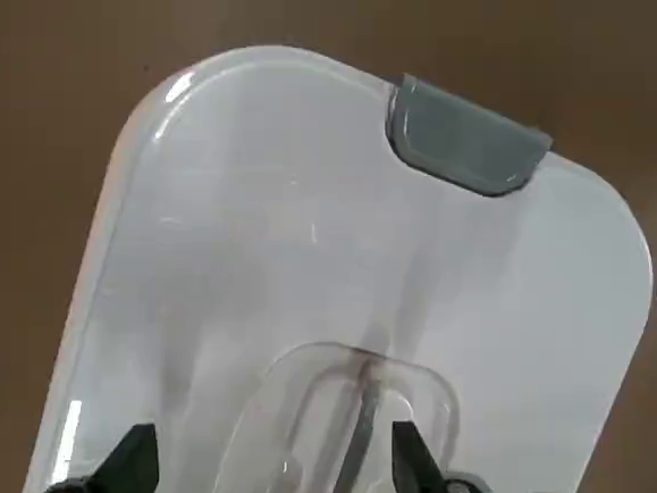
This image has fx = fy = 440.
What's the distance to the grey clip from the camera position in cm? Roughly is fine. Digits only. 17
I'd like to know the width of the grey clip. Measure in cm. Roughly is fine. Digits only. 3
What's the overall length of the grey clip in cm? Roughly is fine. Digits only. 6
